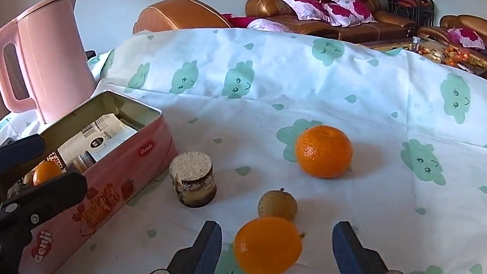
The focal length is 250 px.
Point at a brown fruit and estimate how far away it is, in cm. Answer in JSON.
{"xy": [280, 204], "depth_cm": 15.9}
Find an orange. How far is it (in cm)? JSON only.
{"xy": [268, 242], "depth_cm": 13.1}
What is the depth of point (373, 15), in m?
2.733
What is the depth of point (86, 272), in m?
0.134
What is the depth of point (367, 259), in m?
0.084
